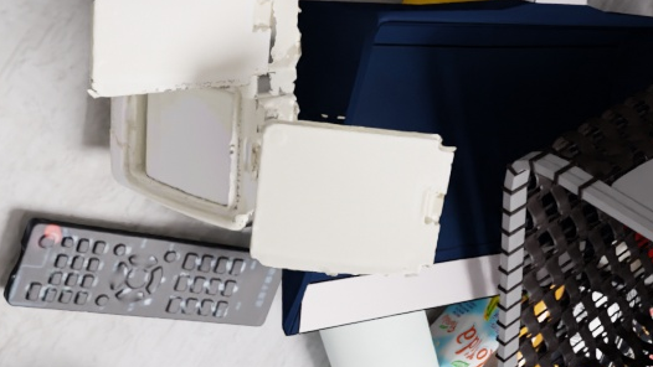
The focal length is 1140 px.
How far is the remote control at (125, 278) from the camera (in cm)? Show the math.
Opposite edges: (16, 260), (279, 285)
True size across the line of sight ≈ 14.1 cm
Size in the image = √((279 − 16)² + (285 − 260)²) = 264 px
Depth = focal length × true size / size in the image = 1140 × 14.1 / 264 = 60.9 cm
